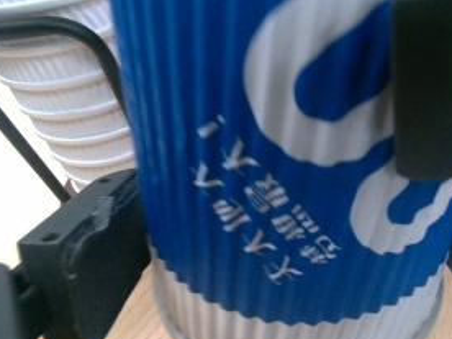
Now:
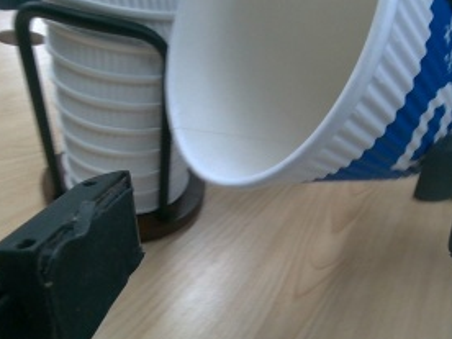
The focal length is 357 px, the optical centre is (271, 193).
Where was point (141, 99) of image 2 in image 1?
[99, 99]
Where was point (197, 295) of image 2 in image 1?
hidden
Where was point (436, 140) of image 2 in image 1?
moved
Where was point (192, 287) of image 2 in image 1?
hidden
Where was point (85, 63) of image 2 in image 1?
[30, 79]
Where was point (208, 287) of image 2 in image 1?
hidden
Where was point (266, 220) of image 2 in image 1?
hidden
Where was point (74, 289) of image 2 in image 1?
on the gripper
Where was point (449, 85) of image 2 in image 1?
moved
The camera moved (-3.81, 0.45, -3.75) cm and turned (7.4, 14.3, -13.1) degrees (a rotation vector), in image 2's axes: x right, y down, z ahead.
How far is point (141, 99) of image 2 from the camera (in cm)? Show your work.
Same point in image 1: (99, 99)
Lens distortion: small
Corrected for the turn = (99, 99) rotated by (-7.4, -14.3, 13.1) degrees = (7, 84)
Parallax in x = 7 − 141 = -134 px
Pixels from centre = 7 − 271 = -264 px
Depth = (focal length × move right − pixels from centre × move ahead) ÷ parallax = (357 × (-3.81) − (-264) × (-3.75)) ÷ (-134) = (-1360.17 − 990) ÷ (-134) = -2350.17 ÷ (-134) = 17.5 cm
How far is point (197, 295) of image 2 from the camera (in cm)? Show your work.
Same point in image 1: hidden, so can't triangulate
Estimated depth ≈ 20.6 cm
